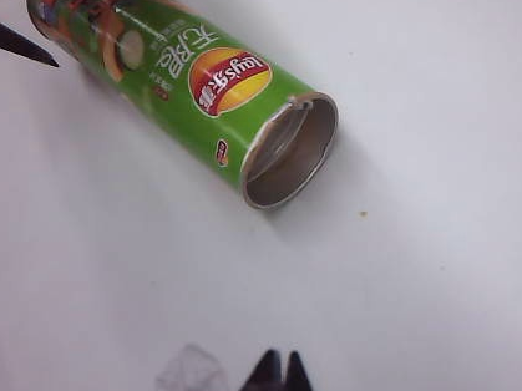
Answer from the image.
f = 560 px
Question: In this picture, the tub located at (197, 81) is left of the gripper or right?
Answer: left

Question: Sideways, where's the tiny crumb compared to the fingertips? In centimeters, please.
Answer: 6.1 to the right

Question: How much does the wrist need to advance for the fingertips to be even with the tiny crumb? In centimeters, please. Just the number.
Answer: 15.6

Question: Would the gripper still be short of the tub after advancing 30 cm in the direction it points?
Answer: No

